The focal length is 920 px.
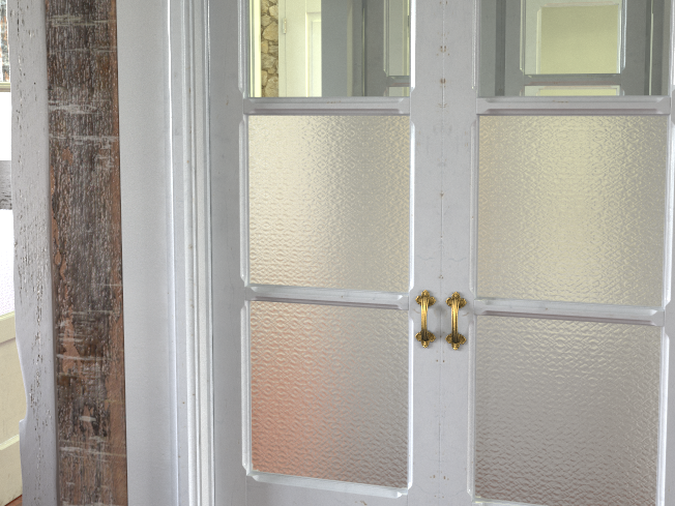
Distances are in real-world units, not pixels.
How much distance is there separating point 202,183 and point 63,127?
1.15ft

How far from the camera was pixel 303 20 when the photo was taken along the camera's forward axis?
1.92m

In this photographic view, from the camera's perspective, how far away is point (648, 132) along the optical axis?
69.1 inches

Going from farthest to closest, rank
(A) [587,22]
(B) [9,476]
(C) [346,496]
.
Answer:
(B) [9,476]
(C) [346,496]
(A) [587,22]

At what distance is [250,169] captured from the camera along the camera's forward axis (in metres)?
2.01

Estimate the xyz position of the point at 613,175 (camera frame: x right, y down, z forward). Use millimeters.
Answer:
(542, -153, 1789)

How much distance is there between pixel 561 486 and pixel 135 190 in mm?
1104

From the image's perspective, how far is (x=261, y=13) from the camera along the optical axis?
1946 mm

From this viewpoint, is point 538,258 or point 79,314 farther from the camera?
point 79,314

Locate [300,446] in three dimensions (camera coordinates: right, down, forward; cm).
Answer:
(-8, 43, 208)

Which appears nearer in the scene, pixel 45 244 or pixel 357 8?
pixel 357 8

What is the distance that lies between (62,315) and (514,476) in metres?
1.07

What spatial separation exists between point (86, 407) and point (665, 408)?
127 cm

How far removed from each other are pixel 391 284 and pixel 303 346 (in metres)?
0.25

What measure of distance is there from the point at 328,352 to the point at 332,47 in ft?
2.17

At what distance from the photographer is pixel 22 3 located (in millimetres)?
2093

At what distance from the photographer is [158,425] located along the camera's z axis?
2.10m

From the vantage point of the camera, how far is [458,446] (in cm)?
195

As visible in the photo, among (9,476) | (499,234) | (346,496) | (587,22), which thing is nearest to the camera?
(587,22)

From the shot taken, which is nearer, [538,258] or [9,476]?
[538,258]

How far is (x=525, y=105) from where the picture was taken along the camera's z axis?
5.91 feet

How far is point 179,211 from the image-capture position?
1979 millimetres

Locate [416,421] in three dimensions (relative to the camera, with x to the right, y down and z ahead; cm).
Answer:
(17, 36, 197)
